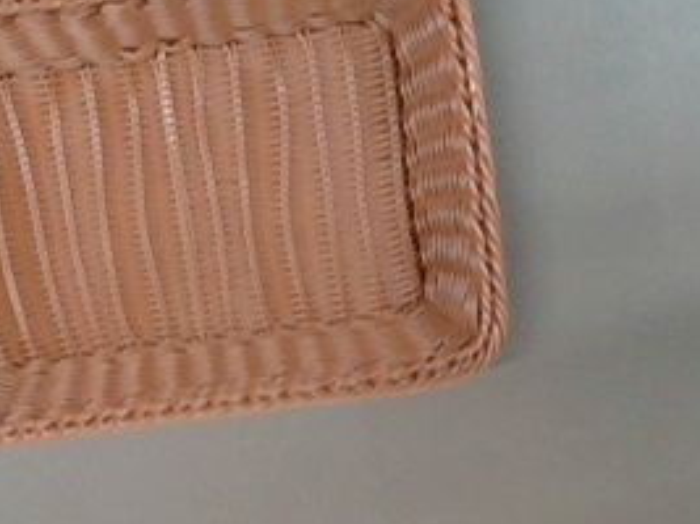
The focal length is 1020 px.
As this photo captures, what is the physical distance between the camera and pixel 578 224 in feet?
2.083

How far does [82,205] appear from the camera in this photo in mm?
602

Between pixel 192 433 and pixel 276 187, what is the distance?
0.532 feet

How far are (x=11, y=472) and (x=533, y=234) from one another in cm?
35.7

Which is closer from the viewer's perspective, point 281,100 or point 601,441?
point 281,100

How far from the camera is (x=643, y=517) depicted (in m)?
0.655

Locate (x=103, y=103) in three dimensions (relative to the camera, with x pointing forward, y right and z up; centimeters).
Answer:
(59.7, -14.7, 9.4)

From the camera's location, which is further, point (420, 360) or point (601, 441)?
point (601, 441)

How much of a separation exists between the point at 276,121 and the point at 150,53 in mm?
83

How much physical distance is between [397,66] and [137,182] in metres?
0.168

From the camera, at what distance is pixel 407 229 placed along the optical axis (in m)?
0.618

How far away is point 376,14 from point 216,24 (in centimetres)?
9.2

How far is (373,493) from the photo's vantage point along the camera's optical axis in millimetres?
639

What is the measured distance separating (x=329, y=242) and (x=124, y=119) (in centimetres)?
14.2

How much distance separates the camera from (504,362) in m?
0.639

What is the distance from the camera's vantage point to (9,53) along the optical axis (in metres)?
0.571

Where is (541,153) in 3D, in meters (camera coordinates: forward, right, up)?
(0.629, 0.113, 0.065)

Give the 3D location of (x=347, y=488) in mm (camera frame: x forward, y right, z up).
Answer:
(638, -3, -144)

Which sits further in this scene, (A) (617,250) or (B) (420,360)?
(A) (617,250)

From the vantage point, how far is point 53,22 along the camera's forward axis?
1.815ft

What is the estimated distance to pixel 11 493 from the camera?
621mm
